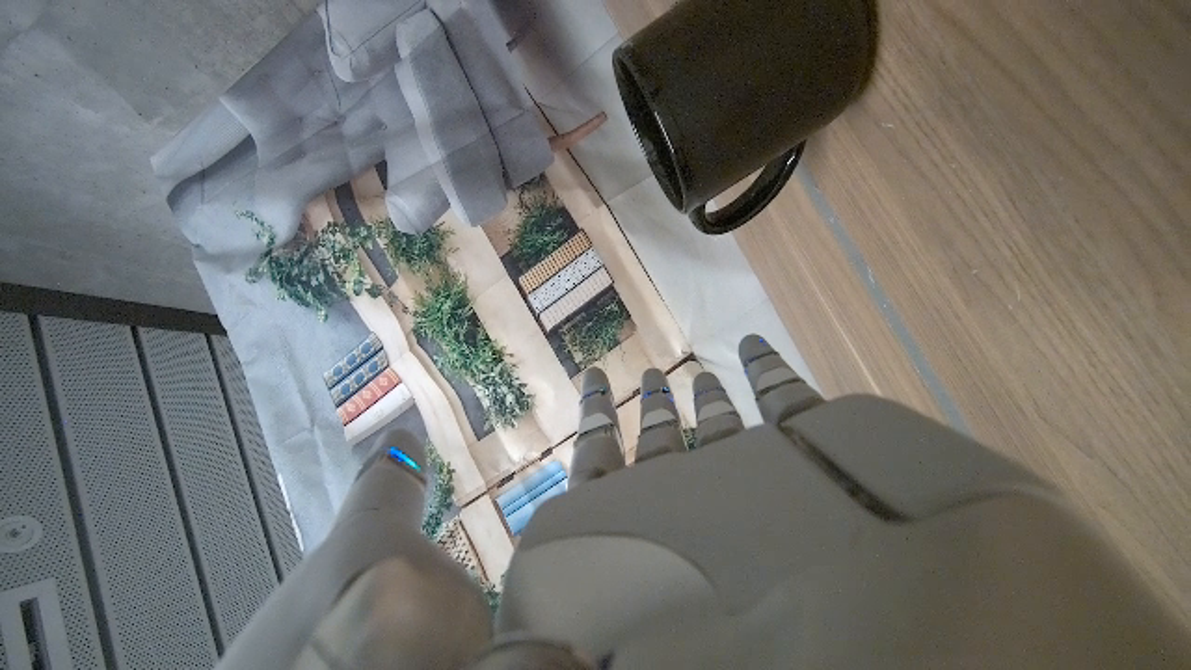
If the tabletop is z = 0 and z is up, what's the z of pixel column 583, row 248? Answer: 201 mm
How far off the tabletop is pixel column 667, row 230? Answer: 79 mm
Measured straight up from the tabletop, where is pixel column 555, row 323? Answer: 291 mm
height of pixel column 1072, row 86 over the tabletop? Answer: 0 mm
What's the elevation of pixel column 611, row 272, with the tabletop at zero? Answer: 179 mm
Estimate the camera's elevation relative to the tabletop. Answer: 154 mm
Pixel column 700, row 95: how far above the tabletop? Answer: 87 mm
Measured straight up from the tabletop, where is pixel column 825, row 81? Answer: 29 mm
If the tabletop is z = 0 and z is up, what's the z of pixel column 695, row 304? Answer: 93 mm
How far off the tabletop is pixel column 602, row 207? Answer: 147 mm
